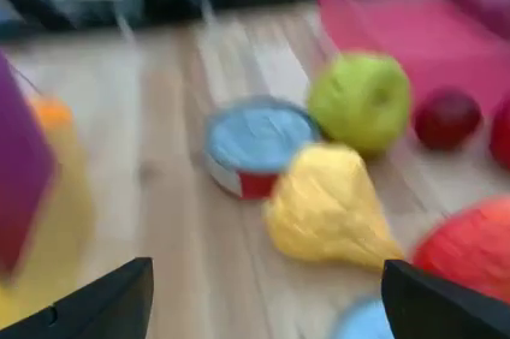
If the image were flipped only top to bottom, which side of the red fruit at (449,116) would the green apple be on, left or right?
left

If a sideways scanning beam hits the green apple after the red fruit at (449,116), is it travelling toward the left or right?
left

